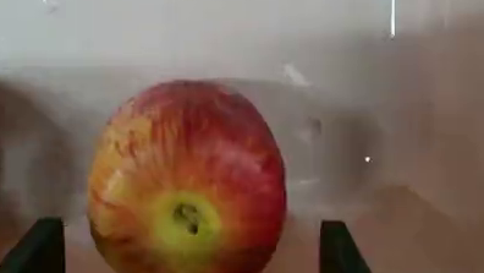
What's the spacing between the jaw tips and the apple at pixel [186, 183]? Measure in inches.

1.2 inches.

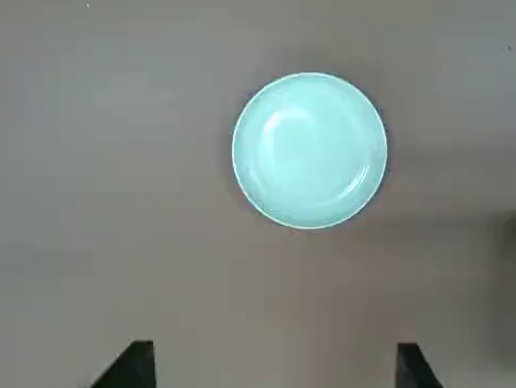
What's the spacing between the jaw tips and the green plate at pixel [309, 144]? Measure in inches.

16.3 inches.

